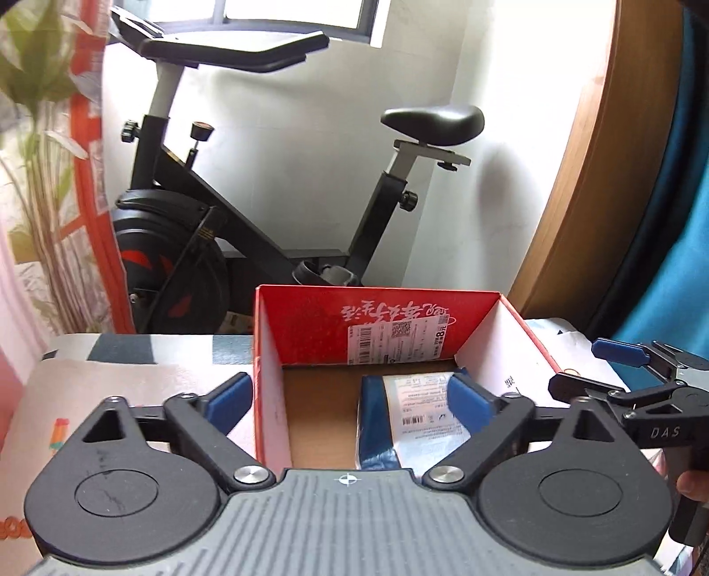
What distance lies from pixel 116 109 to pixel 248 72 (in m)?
0.43

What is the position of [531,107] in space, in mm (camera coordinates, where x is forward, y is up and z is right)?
(587, 442, 420)

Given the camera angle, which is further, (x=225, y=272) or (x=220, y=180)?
(x=220, y=180)

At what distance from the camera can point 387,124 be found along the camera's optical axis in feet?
2.29

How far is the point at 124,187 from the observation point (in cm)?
82.4

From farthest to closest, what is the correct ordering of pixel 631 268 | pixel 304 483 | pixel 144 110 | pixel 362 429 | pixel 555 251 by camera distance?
pixel 144 110, pixel 631 268, pixel 555 251, pixel 362 429, pixel 304 483

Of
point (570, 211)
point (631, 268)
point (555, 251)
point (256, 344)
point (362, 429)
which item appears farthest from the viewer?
point (631, 268)

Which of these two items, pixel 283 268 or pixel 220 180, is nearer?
pixel 283 268

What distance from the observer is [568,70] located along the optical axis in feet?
1.48

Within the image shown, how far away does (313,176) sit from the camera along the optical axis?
39.48 inches

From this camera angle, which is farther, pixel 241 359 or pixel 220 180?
pixel 220 180

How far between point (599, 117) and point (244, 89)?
0.90 m

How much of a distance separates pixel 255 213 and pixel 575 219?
0.92 meters

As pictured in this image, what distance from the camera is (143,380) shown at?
351 mm

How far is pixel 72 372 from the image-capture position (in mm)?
321

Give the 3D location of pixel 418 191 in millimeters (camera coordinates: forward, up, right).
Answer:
(1114, 379, 244)

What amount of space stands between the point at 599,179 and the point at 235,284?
916 millimetres

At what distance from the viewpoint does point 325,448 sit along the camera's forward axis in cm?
32.8

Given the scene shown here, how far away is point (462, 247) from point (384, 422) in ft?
2.33

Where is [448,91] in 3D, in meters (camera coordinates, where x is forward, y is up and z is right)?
(0.903, 0.683, 0.326)

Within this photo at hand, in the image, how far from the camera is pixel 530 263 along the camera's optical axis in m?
0.64

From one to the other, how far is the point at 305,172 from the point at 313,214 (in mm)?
151

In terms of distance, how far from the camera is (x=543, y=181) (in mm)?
589
